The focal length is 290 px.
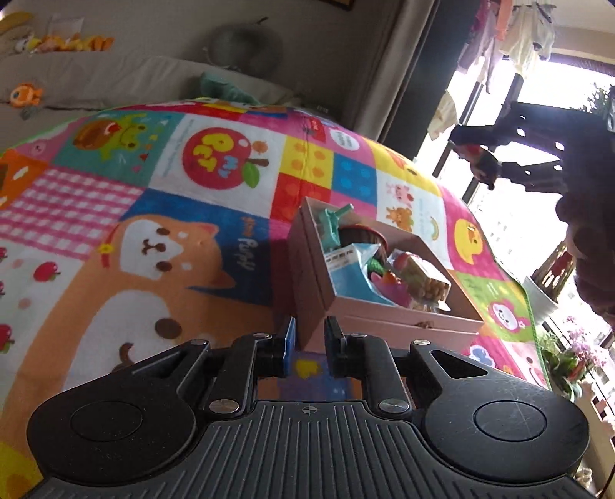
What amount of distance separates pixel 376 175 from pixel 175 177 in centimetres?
39.0

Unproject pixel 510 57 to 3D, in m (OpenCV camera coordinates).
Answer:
(1.436, -1.409, 1.292)

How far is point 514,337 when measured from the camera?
438 mm

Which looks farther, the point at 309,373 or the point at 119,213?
the point at 119,213

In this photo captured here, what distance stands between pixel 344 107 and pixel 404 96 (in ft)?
0.818

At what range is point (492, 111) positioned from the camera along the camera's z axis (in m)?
2.273

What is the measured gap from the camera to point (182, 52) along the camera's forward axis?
37.80 inches

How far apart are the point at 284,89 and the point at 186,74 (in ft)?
1.358

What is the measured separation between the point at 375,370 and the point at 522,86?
320.1 centimetres

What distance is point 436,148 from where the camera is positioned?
314.4 centimetres

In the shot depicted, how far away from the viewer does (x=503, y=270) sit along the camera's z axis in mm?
644

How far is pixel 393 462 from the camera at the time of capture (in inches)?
1.72

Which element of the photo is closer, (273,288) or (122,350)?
(122,350)

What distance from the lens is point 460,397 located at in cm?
5.9

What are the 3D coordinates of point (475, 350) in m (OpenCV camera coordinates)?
(0.237, 0.136, 0.344)

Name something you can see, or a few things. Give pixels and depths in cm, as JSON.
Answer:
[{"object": "pink box", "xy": [384, 311], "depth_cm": 23.2}, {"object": "bright patchwork mat", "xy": [154, 215], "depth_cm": 32.8}, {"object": "teal toy", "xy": [331, 223], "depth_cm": 35.3}, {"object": "blue packet", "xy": [348, 269], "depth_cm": 26.8}]

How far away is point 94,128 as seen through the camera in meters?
0.370

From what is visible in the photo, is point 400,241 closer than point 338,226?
No
